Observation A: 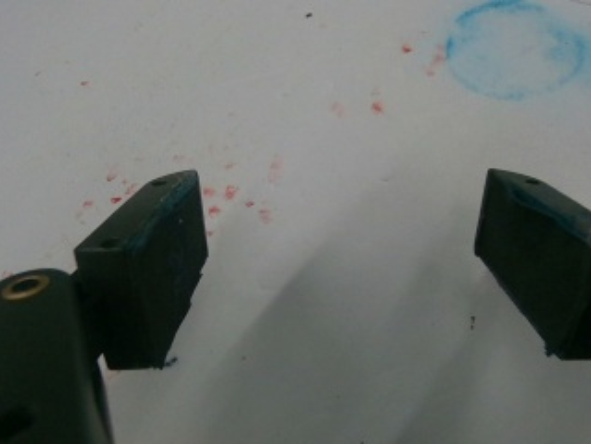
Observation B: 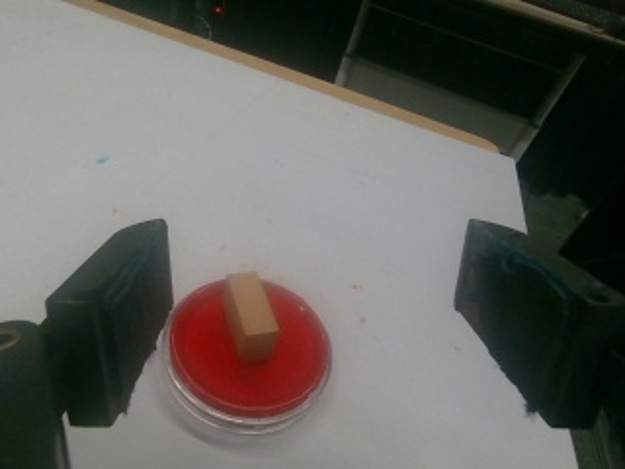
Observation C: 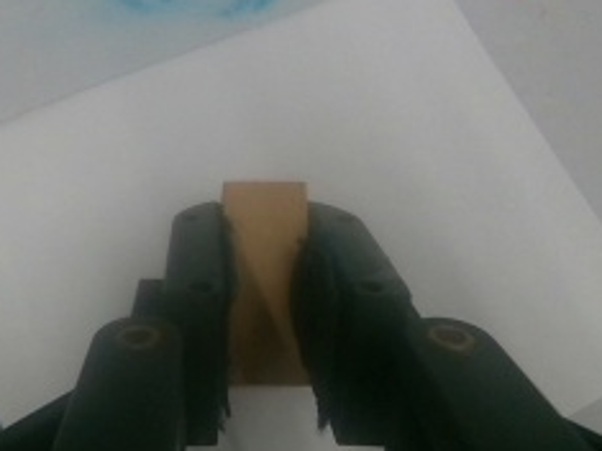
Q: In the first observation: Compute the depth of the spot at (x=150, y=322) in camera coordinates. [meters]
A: Looks like 0.079 m.
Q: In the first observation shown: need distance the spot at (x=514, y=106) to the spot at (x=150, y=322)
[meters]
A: approx 0.125 m
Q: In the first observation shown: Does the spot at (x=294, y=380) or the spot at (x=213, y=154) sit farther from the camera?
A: The spot at (x=213, y=154) sits farther back.
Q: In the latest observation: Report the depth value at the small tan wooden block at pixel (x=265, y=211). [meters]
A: That's 0.098 m.
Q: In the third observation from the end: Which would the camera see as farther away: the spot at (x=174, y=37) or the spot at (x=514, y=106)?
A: The spot at (x=174, y=37) is the more distant one.
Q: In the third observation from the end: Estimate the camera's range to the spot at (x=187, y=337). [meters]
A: It's 0.121 m away.
